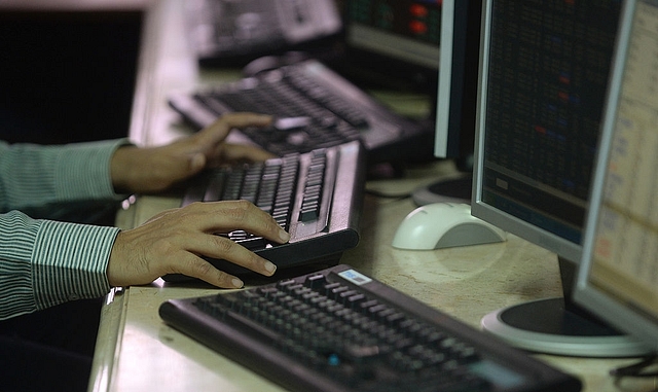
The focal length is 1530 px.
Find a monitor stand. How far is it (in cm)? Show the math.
Location: (560, 327)
Opposite edges: (486, 315), (649, 350)
Apparent size = sqrt((649 - 486)^2 + (350 - 315)^2) = 167 px
Real size ≈ 16.6 cm
Distance = focal length * real size / apparent size = 1530 * 16.6 / 167 = 152.1 cm
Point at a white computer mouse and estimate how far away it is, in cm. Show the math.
Location: (444, 227)
Opposite edges: (396, 230), (503, 230)
Apparent size = 503 - 396 = 107 px
Real size ≈ 12.6 cm
Distance = focal length * real size / apparent size = 1530 * 12.6 / 107 = 180.2 cm
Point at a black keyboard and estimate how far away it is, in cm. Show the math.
Location: (309, 113)
Opposite edges: (170, 97), (433, 134)
Apparent size = sqrt((433 - 170)^2 + (134 - 97)^2) = 266 px
Real size ≈ 39.6 cm
Distance = focal length * real size / apparent size = 1530 * 39.6 / 266 = 227.8 cm
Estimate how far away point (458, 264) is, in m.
1.754
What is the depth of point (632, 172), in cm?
139.2
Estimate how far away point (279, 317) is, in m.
1.522
